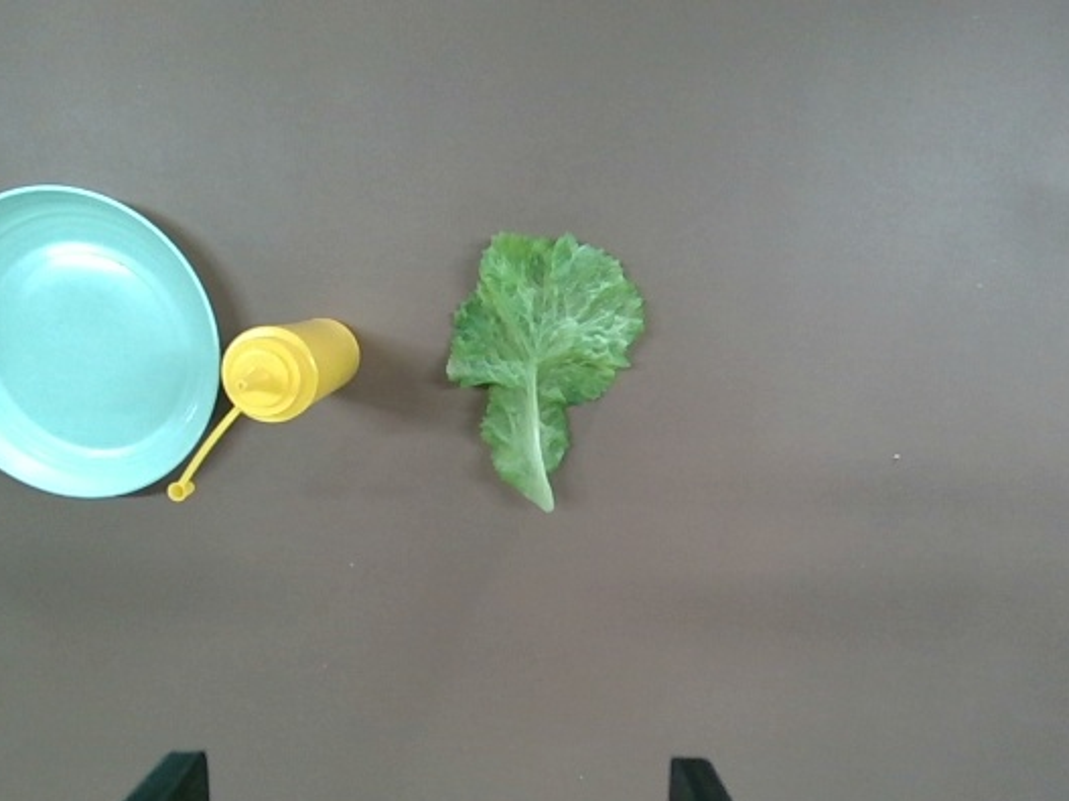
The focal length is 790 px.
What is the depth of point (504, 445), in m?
0.513
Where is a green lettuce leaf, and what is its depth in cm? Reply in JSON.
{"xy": [548, 325], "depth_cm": 49.6}
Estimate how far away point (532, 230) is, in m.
0.499
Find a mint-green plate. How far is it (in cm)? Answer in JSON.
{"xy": [67, 329], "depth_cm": 52.2}
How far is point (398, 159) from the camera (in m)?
0.491
